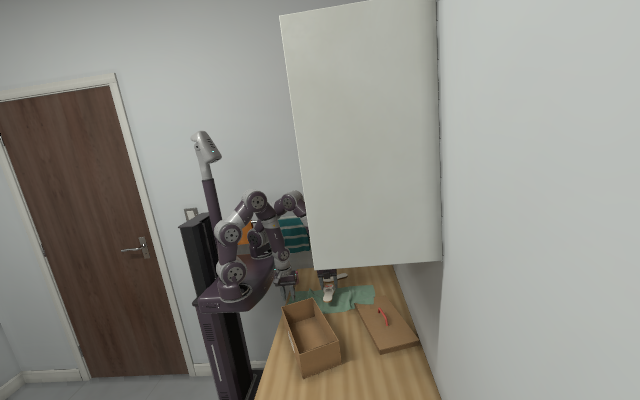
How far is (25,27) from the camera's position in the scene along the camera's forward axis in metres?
1.58

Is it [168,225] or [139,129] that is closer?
[139,129]

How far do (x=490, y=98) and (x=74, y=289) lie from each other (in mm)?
2612

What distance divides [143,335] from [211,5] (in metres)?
2.16

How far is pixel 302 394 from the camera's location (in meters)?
0.93

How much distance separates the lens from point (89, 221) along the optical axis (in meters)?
1.84

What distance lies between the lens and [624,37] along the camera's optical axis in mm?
213

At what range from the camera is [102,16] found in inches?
60.53

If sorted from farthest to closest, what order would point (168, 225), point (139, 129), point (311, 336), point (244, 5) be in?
point (168, 225) > point (139, 129) > point (244, 5) > point (311, 336)

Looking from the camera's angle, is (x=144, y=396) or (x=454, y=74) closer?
(x=454, y=74)

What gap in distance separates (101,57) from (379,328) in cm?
200.0

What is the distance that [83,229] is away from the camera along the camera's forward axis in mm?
1862

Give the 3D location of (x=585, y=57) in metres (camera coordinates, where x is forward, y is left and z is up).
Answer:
(0.248, -0.230, 0.123)

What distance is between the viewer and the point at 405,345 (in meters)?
1.06

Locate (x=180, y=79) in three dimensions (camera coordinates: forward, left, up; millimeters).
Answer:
(1586, 772, 667)

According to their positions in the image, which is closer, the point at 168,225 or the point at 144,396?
the point at 168,225

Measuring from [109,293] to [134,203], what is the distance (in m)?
0.71

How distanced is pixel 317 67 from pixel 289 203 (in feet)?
2.59

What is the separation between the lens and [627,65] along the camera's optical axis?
213 millimetres

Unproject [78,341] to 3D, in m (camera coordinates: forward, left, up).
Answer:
(2.090, 1.761, -1.032)

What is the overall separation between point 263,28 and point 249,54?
0.483ft

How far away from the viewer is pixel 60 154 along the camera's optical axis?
1749 mm

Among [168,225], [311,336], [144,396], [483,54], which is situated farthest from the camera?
[144,396]
